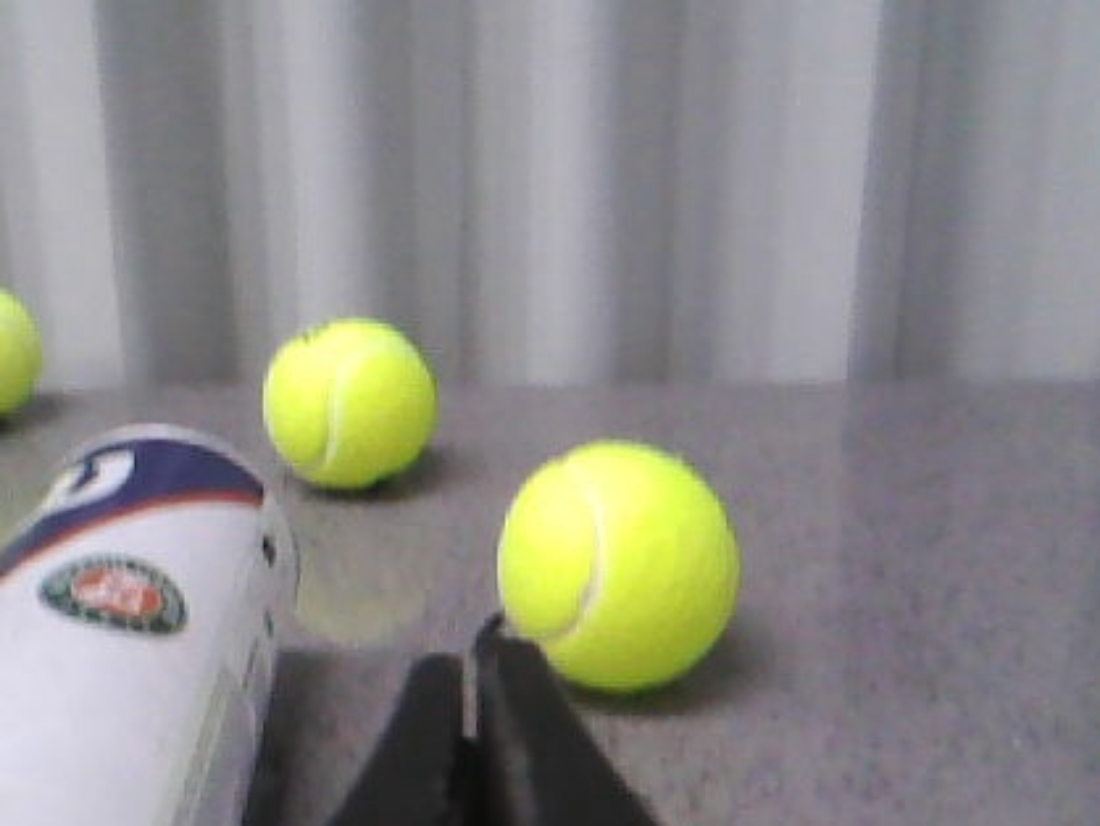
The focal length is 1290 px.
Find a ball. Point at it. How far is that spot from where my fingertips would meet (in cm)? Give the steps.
Where the fingertips would meet: at (481, 743), depth: about 11.7 cm
Ball: at (617, 545), depth: about 33.0 cm
Ahead = object depth - fingertip depth = 33.0 - 11.7 = 21.3 cm
Right of the fingertips: about 3.6 cm
Down from the fingertips: about 0.7 cm
Total distance = sqrt(ahead^2 + right^2 + down^2) = sqrt(21.3^2 + 3.6^2 + 0.7^2) = 21.6 cm
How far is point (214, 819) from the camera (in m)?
0.220
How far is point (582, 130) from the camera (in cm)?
63.0
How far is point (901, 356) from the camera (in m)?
0.677
